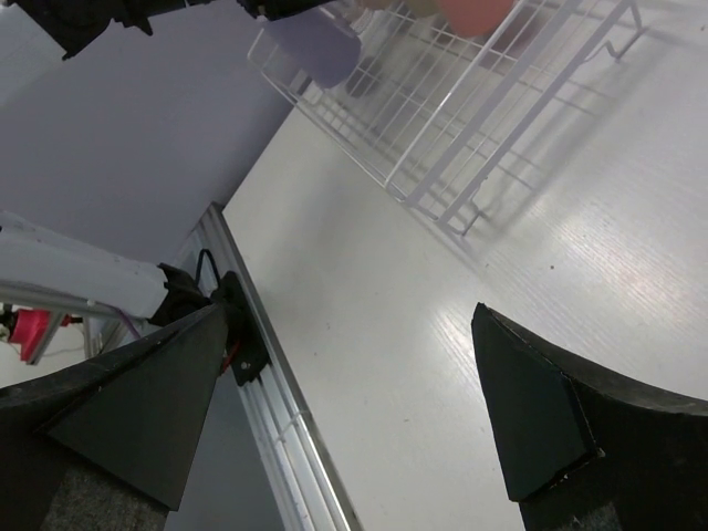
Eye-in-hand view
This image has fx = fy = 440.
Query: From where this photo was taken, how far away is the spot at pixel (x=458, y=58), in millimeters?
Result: around 544 millimeters
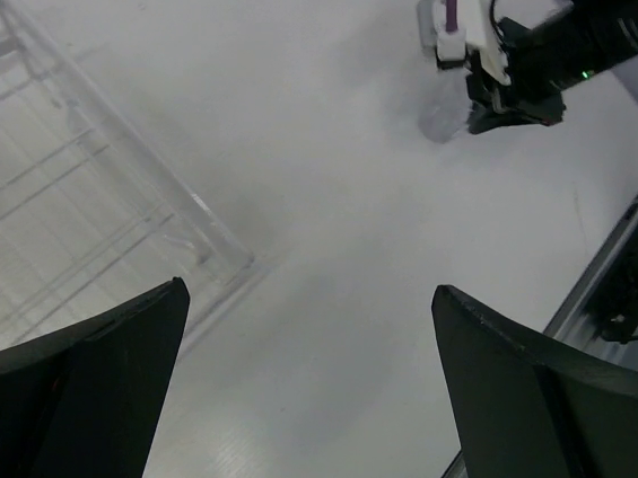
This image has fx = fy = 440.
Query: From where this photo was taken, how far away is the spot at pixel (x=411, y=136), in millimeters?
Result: around 515 millimeters
